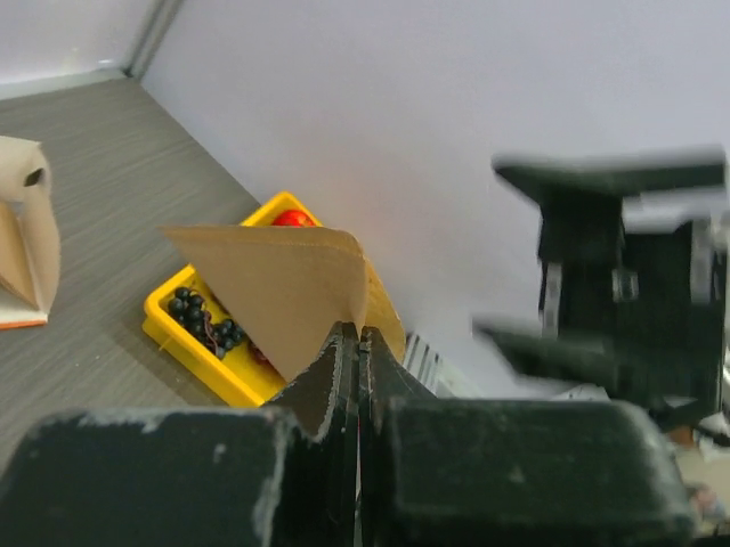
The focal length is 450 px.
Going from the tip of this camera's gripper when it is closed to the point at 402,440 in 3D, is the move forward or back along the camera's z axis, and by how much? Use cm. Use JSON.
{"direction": "back", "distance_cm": 11.5}

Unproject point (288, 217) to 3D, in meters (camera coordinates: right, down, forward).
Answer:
(-0.131, -0.099, 0.753)

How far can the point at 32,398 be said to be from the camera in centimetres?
42.7

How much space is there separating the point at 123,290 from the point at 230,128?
15.43 inches

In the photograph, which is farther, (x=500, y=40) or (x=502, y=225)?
(x=502, y=225)

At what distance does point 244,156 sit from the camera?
0.833 m

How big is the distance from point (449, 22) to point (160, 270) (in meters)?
0.539

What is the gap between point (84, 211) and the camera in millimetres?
572

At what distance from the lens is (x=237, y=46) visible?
2.423 feet

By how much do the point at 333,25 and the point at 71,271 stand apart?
51.0 centimetres

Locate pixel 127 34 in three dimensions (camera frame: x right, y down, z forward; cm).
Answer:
(-39.5, -39.9, 73.2)

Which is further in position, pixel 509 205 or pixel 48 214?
pixel 509 205

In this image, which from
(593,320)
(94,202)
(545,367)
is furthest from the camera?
(94,202)

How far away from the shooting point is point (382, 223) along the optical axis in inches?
32.48

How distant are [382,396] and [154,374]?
1.677 ft

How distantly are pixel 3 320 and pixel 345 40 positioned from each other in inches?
22.93

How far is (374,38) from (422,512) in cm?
75.1

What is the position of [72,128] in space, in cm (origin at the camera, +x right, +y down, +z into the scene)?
(-41.8, -21.0, 63.0)

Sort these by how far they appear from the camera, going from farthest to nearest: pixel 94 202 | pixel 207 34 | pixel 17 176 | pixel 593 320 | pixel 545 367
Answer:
pixel 207 34, pixel 94 202, pixel 17 176, pixel 593 320, pixel 545 367

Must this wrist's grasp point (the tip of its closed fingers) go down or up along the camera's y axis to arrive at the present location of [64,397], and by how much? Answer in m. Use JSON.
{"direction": "down", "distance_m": 0.104}

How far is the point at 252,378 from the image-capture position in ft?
1.971

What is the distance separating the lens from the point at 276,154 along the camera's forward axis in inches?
32.01

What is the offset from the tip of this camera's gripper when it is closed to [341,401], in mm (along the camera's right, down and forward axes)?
(-1, 5, -68)

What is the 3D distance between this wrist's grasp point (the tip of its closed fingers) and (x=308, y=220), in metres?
0.644

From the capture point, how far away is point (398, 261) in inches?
33.67

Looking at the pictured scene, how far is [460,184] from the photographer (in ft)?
2.468

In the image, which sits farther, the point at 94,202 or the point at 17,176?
the point at 94,202
